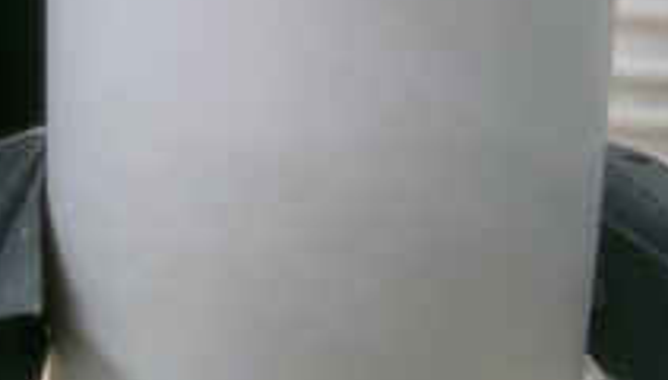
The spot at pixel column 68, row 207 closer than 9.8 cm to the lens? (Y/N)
Y
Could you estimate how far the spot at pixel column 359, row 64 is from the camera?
5.7 cm
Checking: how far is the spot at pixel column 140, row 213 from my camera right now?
6.4 cm
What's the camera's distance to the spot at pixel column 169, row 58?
5.9 cm
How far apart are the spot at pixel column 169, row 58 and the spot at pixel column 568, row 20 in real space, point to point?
3.6 cm
